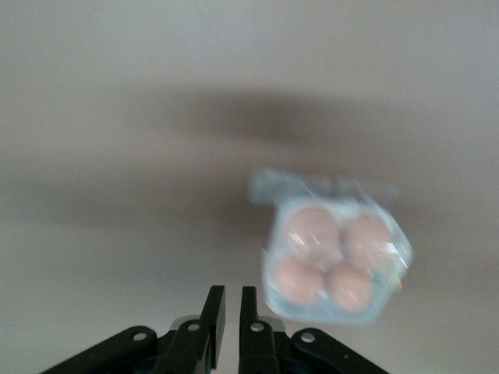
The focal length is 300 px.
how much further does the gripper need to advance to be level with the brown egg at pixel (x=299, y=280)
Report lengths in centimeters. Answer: 9.0 centimeters.
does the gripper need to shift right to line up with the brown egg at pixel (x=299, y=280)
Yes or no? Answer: Yes.
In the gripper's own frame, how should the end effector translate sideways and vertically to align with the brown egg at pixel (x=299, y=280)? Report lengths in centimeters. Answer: Right: 5.0 centimeters, then down: 2.2 centimeters.
